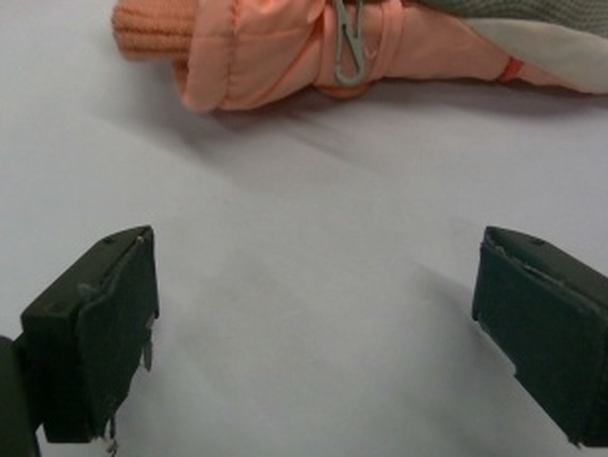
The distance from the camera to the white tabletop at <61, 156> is 143 mm.
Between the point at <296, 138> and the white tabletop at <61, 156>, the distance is 81 mm.
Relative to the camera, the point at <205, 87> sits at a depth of 130 mm.
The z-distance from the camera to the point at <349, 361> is 114 mm.
